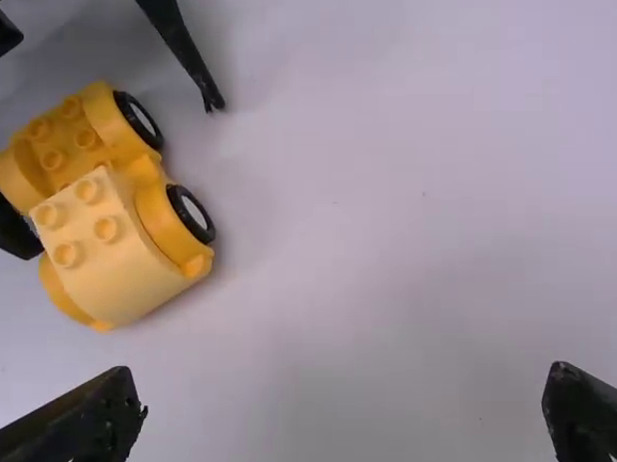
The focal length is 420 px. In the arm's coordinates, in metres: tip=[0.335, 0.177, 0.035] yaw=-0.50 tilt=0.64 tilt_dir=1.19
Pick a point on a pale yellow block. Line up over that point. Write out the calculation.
Pale yellow block: at (115, 273)
Going straight down, the gripper lands at: (358, 357)
Error right in the picture ≈ -0.082 m
Error up in the picture ≈ 0.031 m
Picture right, in the arm's axes = (cos(yaw), sin(yaw)) = (cos(-0.50), sin(-0.50)) = (0.878, -0.479)
Picture up, in the arm's axes = (-sin(yaw), cos(yaw)) = (0.479, 0.878)
Move = error right * picture right + error up * picture up = -0.082 * (0.878, -0.479) + 0.031 * (0.479, 0.878) = (-0.057, 0.066) m
Goal = tip + move = (0.335, 0.177) + (-0.057, 0.066) = (0.278, 0.243) m
Distance to move = sqrt((-0.057)^2 + 0.066^2) = 0.087 m
Lined up to begin with (within 0.02 m)? 0.087 >= 0.02, so no
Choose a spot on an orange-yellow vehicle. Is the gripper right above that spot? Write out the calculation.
Orange-yellow vehicle: at (125, 238)
Going straight down, the gripper lands at: (358, 357)
Error right in the picture ≈ -0.077 m
Error up in the picture ≈ 0.042 m
Picture right, in the arm's axes = (cos(yaw), sin(yaw)) = (cos(-0.50), sin(-0.50)) = (0.878, -0.479)
Picture up, in the arm's axes = (-sin(yaw), cos(yaw)) = (0.479, 0.878)
Move = error right * picture right + error up * picture up = -0.077 * (0.878, -0.479) + 0.042 * (0.479, 0.878) = (-0.047, 0.074) m
Goal = tip + move = (0.335, 0.177) + (-0.047, 0.074) = (0.288, 0.251) m
Distance to move = sqrt((-0.047)^2 + 0.074^2) = 0.088 m
Lined up (within 0.02 m)? 0.088 >= 0.02, so no
